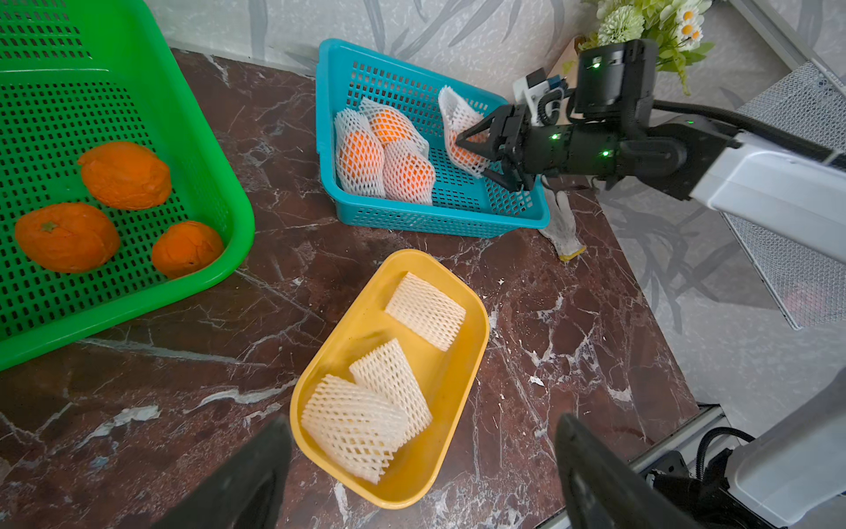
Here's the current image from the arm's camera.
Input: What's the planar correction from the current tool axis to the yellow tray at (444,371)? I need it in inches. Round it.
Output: Right by 1 in, down by 8 in.
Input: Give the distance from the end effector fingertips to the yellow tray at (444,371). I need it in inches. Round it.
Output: Around 13 in.
